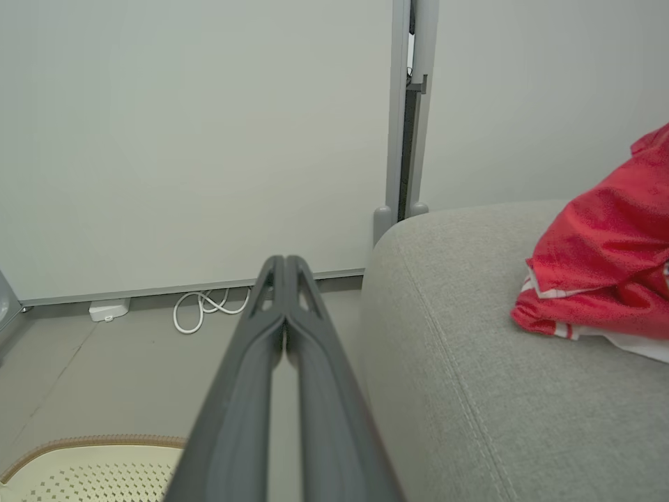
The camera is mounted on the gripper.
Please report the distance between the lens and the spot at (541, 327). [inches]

Approximately 10.8 in

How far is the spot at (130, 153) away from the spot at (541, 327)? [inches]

Approximately 28.0 in

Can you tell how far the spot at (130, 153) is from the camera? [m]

Approximately 0.632 m

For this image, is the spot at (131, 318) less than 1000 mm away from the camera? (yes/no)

Yes

